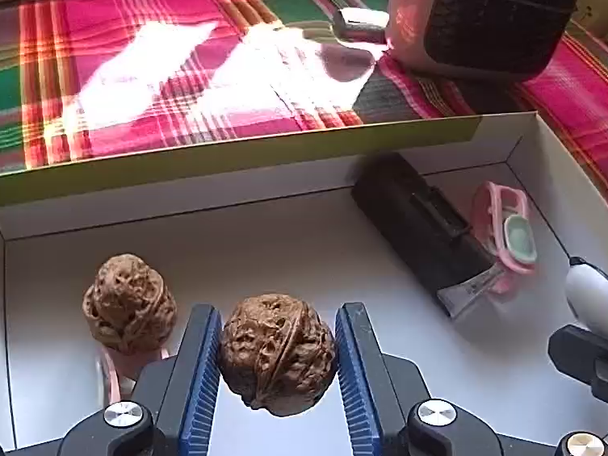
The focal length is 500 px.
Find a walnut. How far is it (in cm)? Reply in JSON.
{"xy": [278, 358], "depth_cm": 10.2}
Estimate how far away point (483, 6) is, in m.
0.237
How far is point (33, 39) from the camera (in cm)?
25.1
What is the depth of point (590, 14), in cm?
58.9
